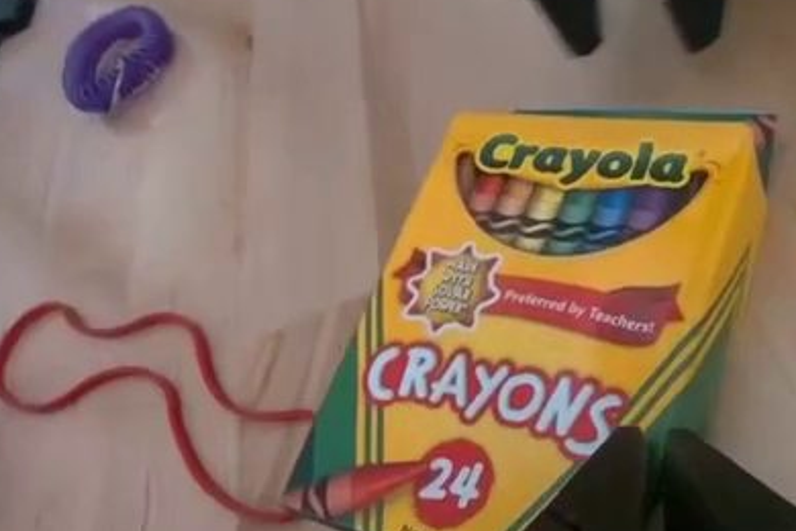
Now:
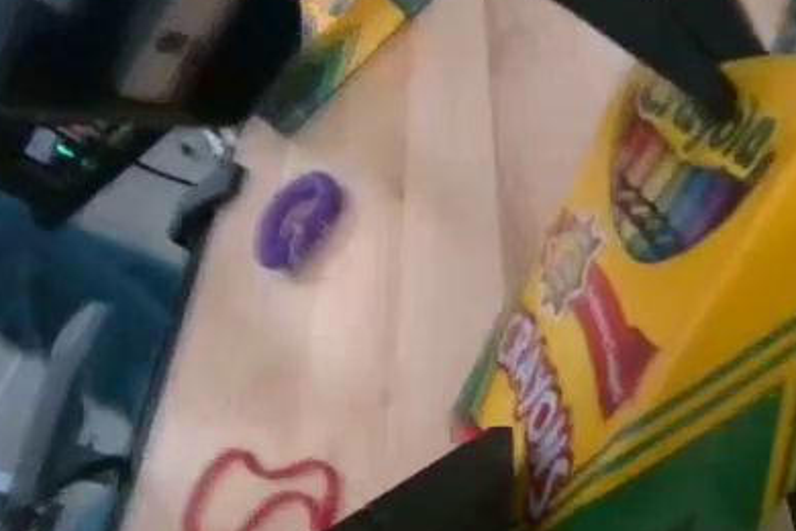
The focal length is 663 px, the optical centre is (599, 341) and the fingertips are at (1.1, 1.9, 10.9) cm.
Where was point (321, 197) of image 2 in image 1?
[149, 34]
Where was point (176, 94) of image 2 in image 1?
out of view
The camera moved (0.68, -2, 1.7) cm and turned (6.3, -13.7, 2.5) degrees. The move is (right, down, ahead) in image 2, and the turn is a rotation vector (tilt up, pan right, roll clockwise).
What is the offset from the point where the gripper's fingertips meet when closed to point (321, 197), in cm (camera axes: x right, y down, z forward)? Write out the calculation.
Same point in image 1: (149, 34)
Lens distortion: small
With the camera's turn undone = (149, 34) rotated by (-6.3, 13.7, -2.5) degrees = (355, 162)
Disparity in y = 162 − 197 = -35 px
Pixels from centre = 162 − 341 = -179 px
Depth = (focal length × move down − pixels from centre × move ahead) / disparity = (663 × (-2) − (-179) × 1.7) / (-35) = (-1326 − (-304.3)) / (-35) = -1021.7 / (-35) = 29.2 cm
Right of the camera = (x − centre x) × depth / focal length = (321 − 599) × 29.2 / 663 = -12.2 cm
Down from the camera = (y − centre y) × depth / focal length = (197 − 341) × 29.2 / 663 = -6.3 cm
Offset = (right, down, depth) − fingertips = (-12.2, -6.3, 29.2) − (1.1, 1.9, 10.9) = (-13.3, -8.2, 18.3) cm
Would closing now pinch that exact spot? no
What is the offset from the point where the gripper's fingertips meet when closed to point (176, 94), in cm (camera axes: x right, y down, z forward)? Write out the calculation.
Same point in image 1: out of view, so can't triangulate
Depth by eye ≈ 13.7 cm
Right of the camera ≈ -8.9 cm
Down from the camera ≈ -5.2 cm
Offset = (right, down, depth) − fingertips = (-8.9, -5.2, 13.7) − (1.1, 1.9, 10.9) = (-10.0, -7.1, 2.8) cm
Would closing now pinch that exact spot? no
